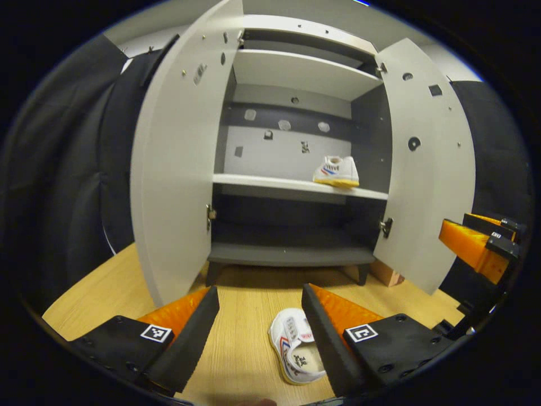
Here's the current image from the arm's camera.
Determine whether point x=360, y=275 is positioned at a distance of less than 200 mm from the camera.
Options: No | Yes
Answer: No
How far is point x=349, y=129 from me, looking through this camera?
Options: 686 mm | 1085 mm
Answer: 686 mm
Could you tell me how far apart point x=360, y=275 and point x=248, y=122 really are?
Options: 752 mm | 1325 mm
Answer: 752 mm
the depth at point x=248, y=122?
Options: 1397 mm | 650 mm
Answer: 650 mm
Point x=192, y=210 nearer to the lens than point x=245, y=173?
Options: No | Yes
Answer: Yes
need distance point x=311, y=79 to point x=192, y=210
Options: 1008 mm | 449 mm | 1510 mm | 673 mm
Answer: 673 mm
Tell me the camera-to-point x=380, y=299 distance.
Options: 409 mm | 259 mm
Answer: 409 mm
